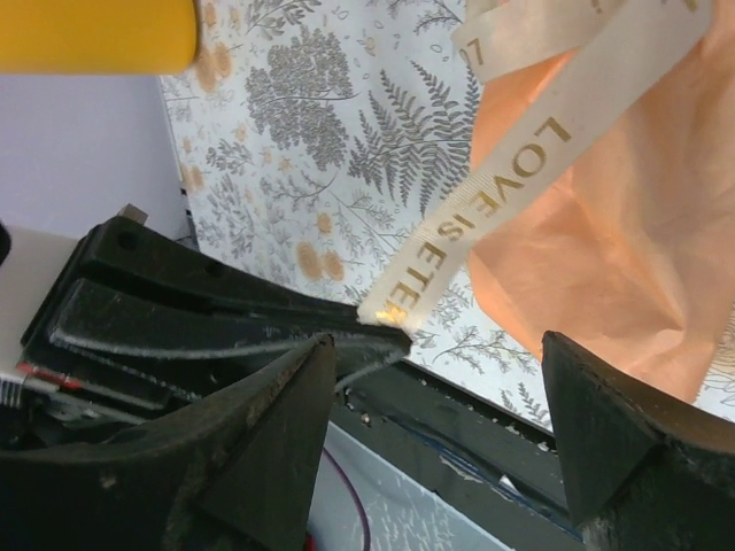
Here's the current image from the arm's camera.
To fix the centring error on the yellow vase, should the camera be rotated left or right?
Left.
For someone behind the camera facing the same way, is the yellow vase on their left-hand side?
Yes.
